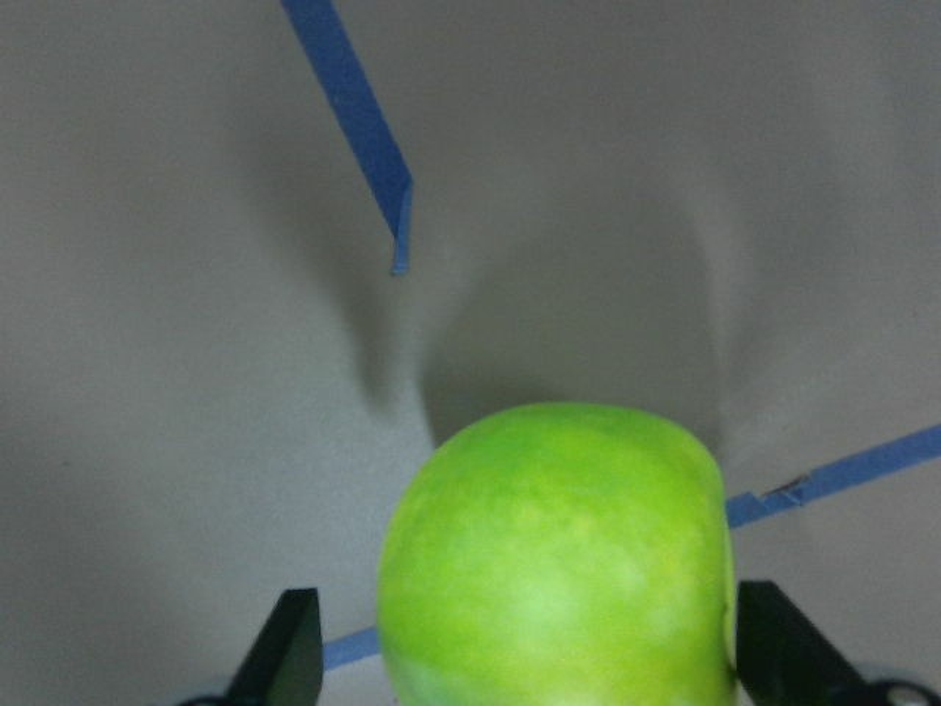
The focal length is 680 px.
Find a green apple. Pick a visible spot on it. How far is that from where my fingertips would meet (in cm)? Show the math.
Where the fingertips would meet: pixel (523, 599), depth ≈ 16.0 cm
Green apple: pixel (556, 559), depth ≈ 11.8 cm
Forward = object depth − fingertip depth = 11.8 − 16.0 = -4.2 cm
Right of the fingertips ≈ 0.2 cm
Down from the fingertips ≈ -2.2 cm
Distance = √(forward² + right² + down²) = √((-4.2)² + 0.2² + (-2.2)²) = 4.7 cm
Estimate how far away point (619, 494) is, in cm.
12.2
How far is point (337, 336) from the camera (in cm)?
17.2
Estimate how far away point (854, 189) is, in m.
0.16
